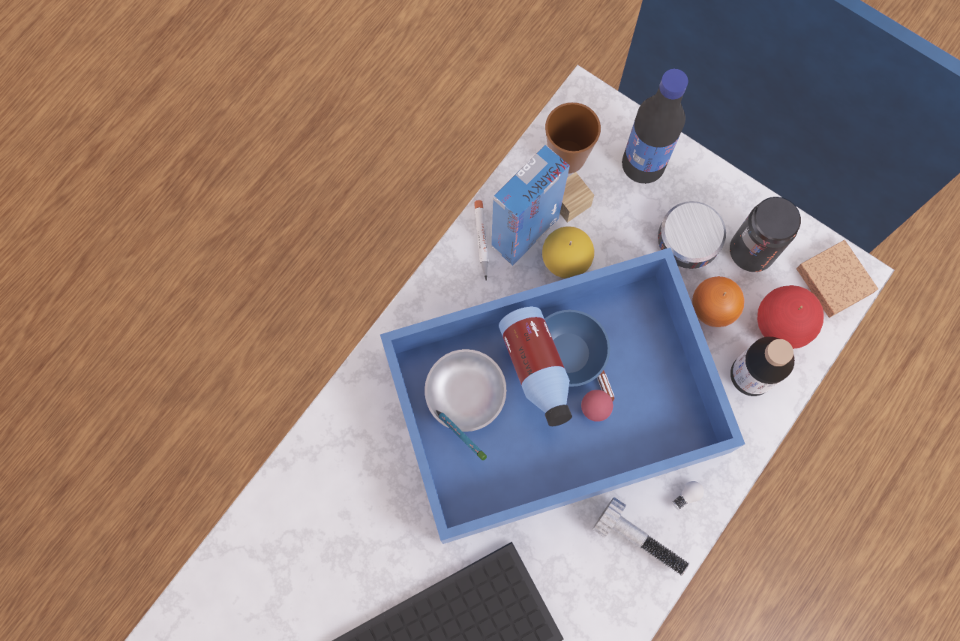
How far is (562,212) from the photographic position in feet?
4.479

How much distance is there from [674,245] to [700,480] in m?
0.302

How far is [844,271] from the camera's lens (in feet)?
4.376

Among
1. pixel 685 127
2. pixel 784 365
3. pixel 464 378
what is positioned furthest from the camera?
pixel 685 127

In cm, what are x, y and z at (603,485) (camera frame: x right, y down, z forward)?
(14.6, 19.4, 120.8)

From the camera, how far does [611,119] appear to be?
141.4cm

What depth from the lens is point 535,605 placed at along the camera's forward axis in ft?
4.028

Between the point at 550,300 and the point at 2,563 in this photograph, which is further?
the point at 2,563

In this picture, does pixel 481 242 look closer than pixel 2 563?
Yes

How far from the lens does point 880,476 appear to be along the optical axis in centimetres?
219.2

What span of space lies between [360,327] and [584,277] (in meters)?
1.080

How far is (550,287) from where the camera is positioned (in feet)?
4.174

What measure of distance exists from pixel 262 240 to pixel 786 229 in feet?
4.575

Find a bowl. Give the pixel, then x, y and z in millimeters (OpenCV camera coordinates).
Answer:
(466,389), at (-17, 86, 1286)

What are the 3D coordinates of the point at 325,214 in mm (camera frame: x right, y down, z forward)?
(-354, -244, 2348)

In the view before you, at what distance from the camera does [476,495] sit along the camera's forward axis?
127.6 centimetres

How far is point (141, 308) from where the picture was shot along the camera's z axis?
2288 mm

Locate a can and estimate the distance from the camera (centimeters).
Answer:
(692, 234), 133.3 centimeters

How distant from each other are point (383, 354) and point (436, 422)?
113 millimetres
